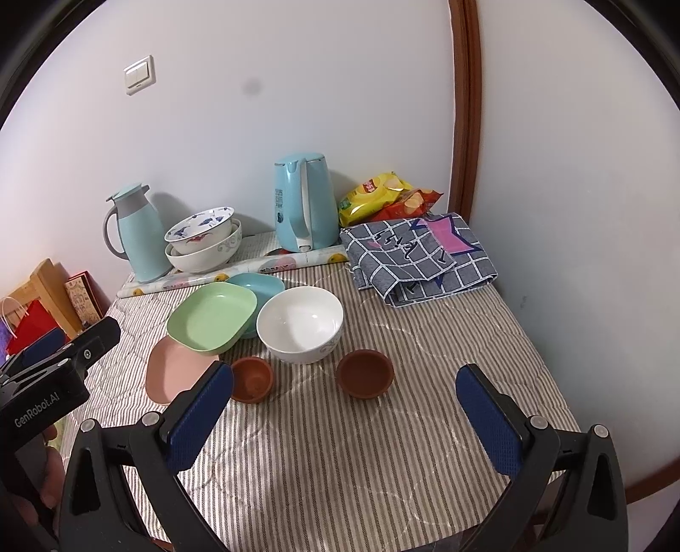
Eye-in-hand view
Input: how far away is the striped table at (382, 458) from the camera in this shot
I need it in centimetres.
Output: approx. 25.9 centimetres
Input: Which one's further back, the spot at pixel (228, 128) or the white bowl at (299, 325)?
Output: the spot at pixel (228, 128)
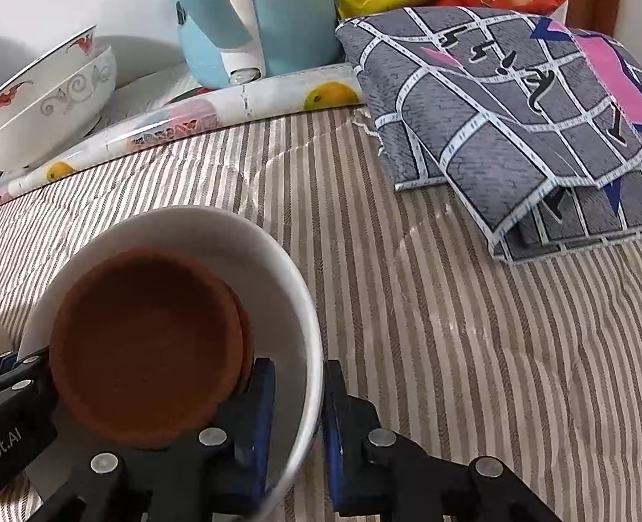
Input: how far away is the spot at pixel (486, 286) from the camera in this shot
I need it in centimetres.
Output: approx. 15.9 centimetres
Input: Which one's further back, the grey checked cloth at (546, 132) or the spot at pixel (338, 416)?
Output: the grey checked cloth at (546, 132)
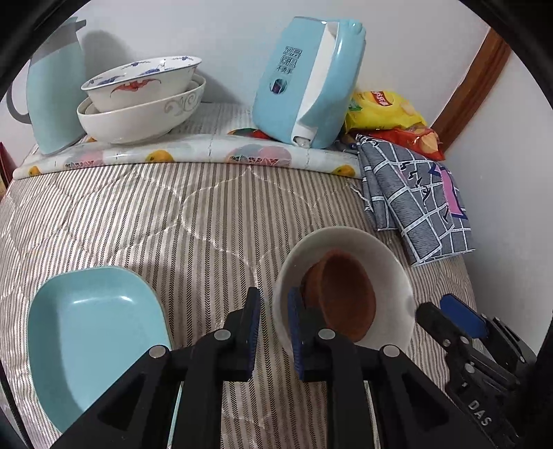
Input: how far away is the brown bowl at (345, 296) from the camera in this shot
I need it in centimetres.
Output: approx. 15.7 centimetres
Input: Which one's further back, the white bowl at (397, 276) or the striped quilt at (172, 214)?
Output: the striped quilt
